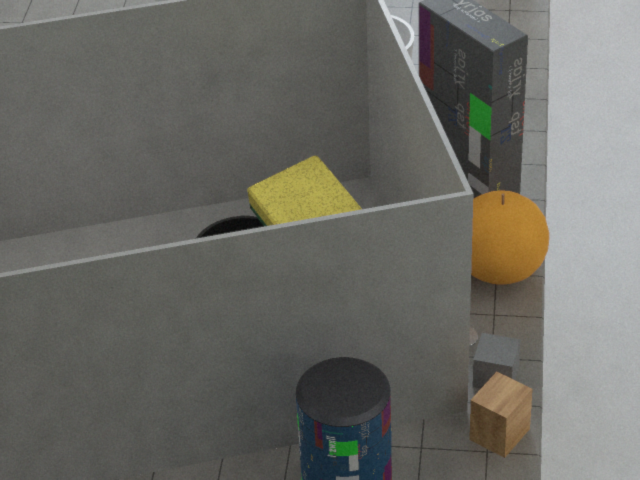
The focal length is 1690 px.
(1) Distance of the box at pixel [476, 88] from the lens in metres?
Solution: 1.40
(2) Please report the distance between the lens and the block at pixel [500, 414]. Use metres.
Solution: 1.25
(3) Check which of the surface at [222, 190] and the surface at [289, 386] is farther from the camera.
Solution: surface at [222, 190]
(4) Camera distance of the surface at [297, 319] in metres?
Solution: 1.21
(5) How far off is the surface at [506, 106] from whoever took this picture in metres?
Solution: 1.40
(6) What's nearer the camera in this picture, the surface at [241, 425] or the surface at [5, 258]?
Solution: surface at [241, 425]
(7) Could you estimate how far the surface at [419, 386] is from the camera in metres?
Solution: 1.29
